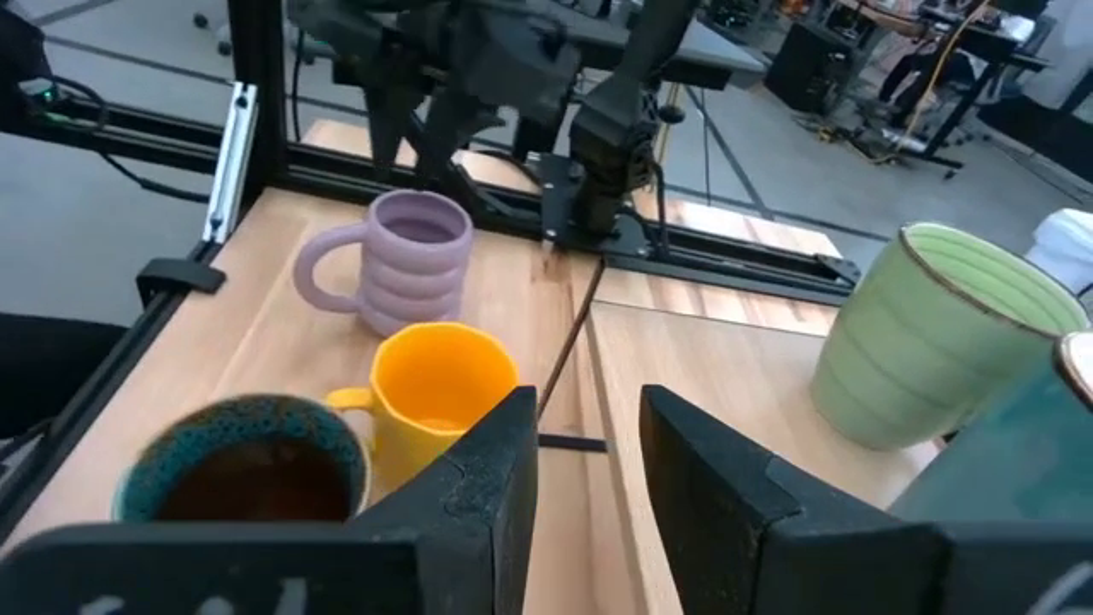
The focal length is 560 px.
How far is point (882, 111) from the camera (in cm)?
400.2
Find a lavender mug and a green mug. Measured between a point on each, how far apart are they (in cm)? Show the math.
Lavender mug: at (431, 274), depth ≈ 42.5 cm
Green mug: at (958, 315), depth ≈ 24.1 cm
Gap across the image ≈ 27.0 cm
Depth gap = 42.5 − 24.1 = 18.4 cm
Straight-line distance = √(gap across the image² + depth gap²) = √(27.0² + 18.4²) = 32.7 cm
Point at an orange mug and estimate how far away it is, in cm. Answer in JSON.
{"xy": [441, 378], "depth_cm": 37.2}
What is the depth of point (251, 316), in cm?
45.0
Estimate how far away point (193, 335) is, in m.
0.421
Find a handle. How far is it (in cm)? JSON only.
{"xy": [335, 238], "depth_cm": 40.9}
